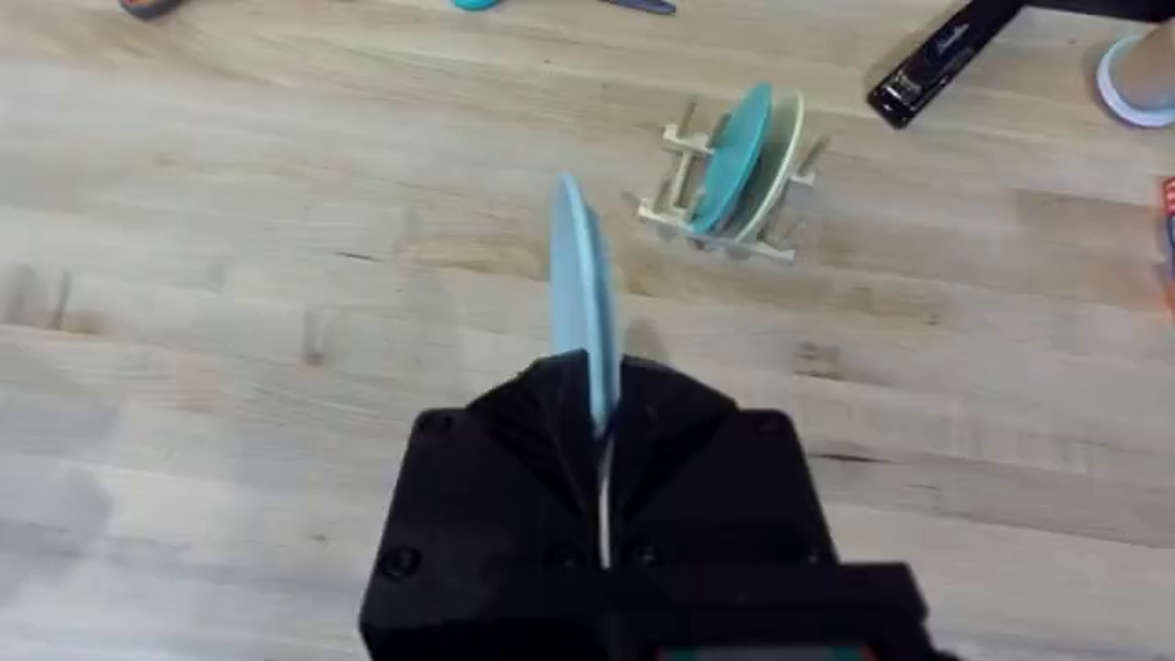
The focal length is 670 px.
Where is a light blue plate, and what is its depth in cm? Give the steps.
Pixel: (740, 138)
Endpoints: (703, 232), (763, 82)
Size in pixels = √((763 - 703)² + (232 - 82)²) = 162 px
Physical size ≈ 11.0 cm
Distance = focal length · physical size / size in pixels = 670 · 11.0 / 162 = 45.5 cm
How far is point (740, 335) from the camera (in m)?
0.522
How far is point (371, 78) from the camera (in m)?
0.561
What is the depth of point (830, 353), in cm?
52.1
